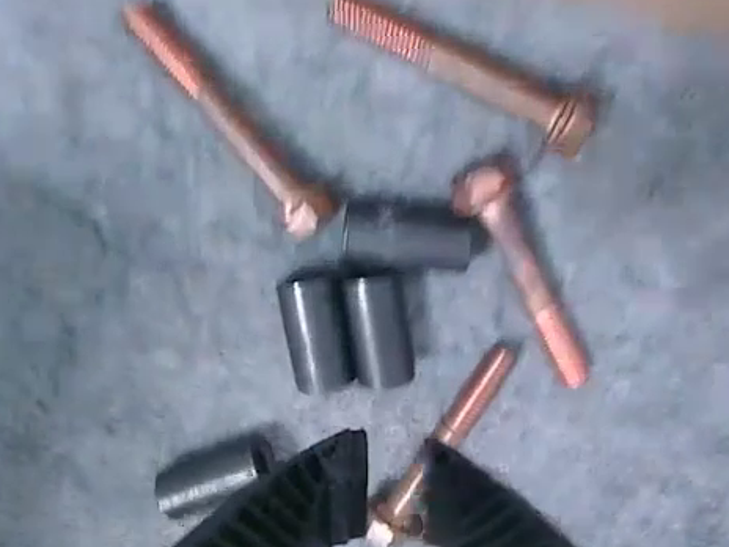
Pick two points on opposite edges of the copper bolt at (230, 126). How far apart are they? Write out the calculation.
Real size ≈ 7.3 cm
Edge pixels: (124, 10), (320, 225)
Size in the image = √((320 - 124)² + (225 - 10)²) = 291 px
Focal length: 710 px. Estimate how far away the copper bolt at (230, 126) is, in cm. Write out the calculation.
Distance from the camera = focal length × real size / size in the image = 710 × 7.3 / 291 = 17.8 cm
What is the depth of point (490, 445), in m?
0.228
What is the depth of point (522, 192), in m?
0.201
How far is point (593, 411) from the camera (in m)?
0.224
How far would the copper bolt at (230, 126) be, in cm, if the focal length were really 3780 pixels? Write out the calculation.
Distance from the camera = focal length × real size / size in the image = 3780 × 7.3 / 291 = 94.8 cm
